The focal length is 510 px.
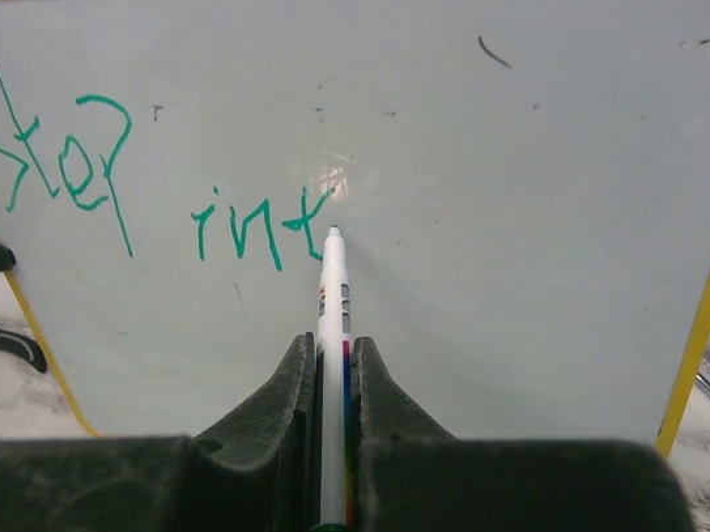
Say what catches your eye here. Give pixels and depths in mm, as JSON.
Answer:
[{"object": "slim white marker", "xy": [334, 294], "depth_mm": 163}]

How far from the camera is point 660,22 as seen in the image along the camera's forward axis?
142 millimetres

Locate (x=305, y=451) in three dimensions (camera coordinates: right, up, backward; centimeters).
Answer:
(-0.9, -3.4, -9.4)

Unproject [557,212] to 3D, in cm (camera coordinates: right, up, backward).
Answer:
(6.9, 1.8, -17.5)

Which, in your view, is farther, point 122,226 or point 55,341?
point 55,341

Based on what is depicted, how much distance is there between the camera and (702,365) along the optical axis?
0.320 metres

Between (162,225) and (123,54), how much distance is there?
7.3cm

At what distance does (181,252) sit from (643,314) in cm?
19.6

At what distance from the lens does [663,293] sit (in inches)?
6.93

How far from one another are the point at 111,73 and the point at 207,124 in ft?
0.146

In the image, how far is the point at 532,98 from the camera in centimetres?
16.1

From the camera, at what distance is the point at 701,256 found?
166 mm

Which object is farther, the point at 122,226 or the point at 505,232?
the point at 122,226

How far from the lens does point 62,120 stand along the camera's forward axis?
22.6 cm

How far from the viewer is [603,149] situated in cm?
16.1

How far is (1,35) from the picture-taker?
21.5cm

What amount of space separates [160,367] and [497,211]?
21.0 cm

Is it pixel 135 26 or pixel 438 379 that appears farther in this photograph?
pixel 438 379
